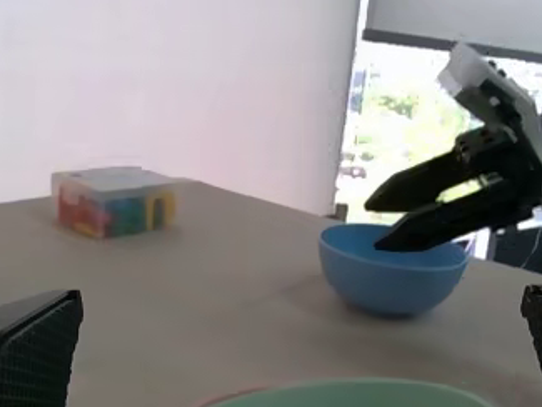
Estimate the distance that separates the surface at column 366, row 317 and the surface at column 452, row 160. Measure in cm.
16.3 centimeters
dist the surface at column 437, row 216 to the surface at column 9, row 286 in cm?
35.8 centimeters
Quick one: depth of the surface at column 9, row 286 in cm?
55.0 centimeters
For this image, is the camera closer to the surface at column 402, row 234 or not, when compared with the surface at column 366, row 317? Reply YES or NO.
YES
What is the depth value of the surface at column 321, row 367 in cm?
44.7 centimeters
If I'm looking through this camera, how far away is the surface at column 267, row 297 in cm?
57.6 centimeters
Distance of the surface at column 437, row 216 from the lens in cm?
42.9 centimeters
